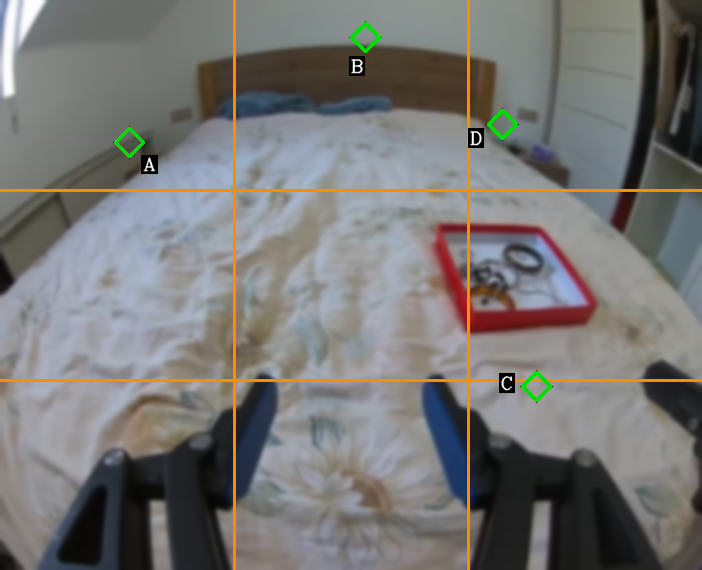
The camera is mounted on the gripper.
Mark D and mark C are 210 cm apart.
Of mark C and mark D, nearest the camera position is mark C.
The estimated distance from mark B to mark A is 160 cm.
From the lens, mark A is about 148 cm away.
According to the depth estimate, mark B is 142 cm from the camera.
